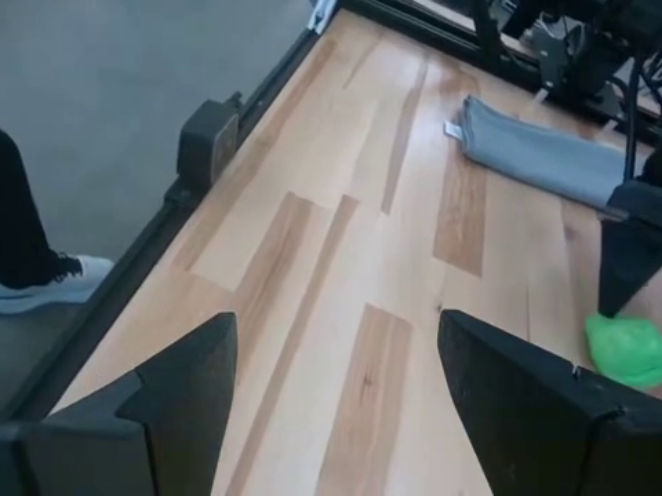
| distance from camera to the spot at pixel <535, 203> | 484 mm. |
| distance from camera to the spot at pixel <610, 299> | 353 mm. |
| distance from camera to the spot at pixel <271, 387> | 263 mm. |
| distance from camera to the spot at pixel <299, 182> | 382 mm. |
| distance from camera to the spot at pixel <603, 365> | 365 mm. |
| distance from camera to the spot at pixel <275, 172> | 380 mm. |
